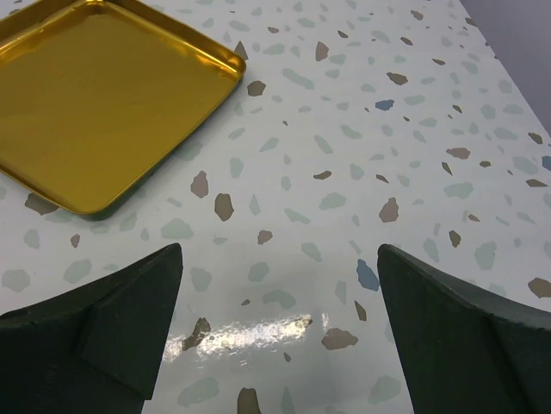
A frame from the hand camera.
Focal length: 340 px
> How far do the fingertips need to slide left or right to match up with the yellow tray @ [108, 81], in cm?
Roughly 13.5 cm to the left for the yellow tray @ [108, 81].
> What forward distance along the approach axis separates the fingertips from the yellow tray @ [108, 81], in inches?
About 6.4 in, forward only.
